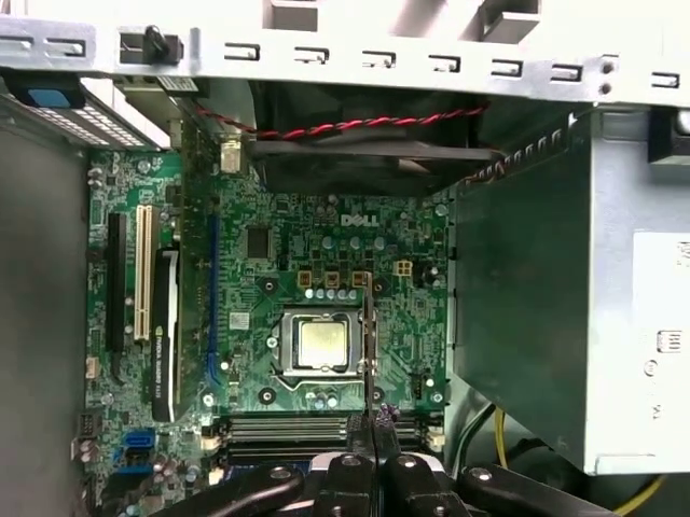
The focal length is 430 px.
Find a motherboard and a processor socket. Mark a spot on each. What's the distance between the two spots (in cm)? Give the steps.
Motherboard: at (226, 284), depth ≈ 29.1 cm
Processor socket: at (319, 338), depth ≈ 29.0 cm
Difference in the image plane ≈ 7.3 cm
Depth difference = 29.1 - 29.0 = 0.1 cm
Straight-line distance = √(difference in the image plane² + depth difference²) = √(7.3² + 0.1²) = 7.3 cm
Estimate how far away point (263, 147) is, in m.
0.151
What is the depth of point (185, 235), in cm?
22.2
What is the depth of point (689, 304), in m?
0.165
